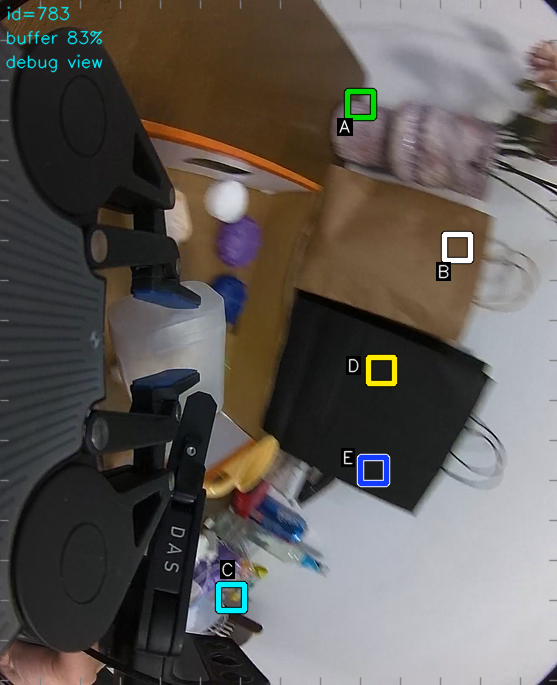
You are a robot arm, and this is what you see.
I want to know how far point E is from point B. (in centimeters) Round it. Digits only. 36
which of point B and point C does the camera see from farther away point C
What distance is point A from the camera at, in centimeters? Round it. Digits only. 38
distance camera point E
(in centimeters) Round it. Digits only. 45
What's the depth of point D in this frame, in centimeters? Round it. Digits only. 43
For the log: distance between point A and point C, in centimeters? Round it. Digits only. 122
